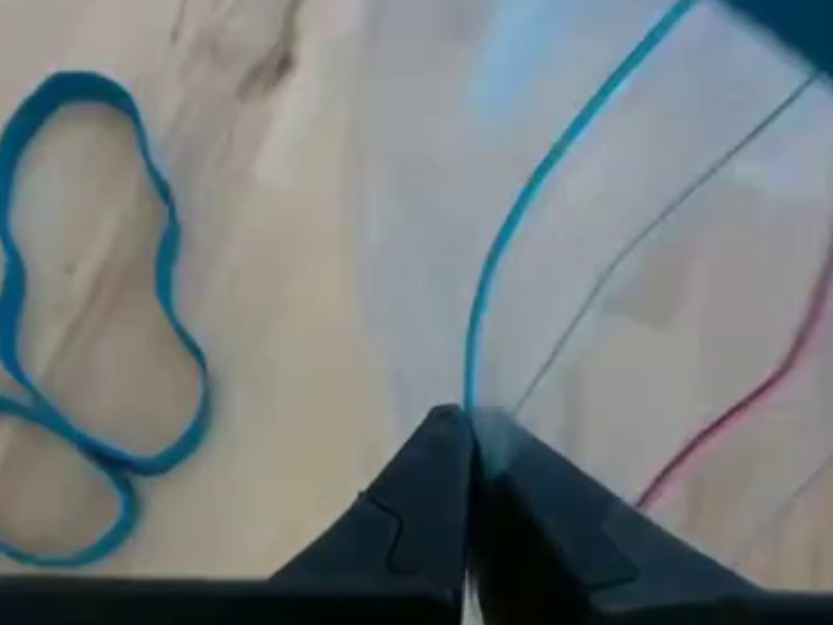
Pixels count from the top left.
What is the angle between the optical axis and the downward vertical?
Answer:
about 23°
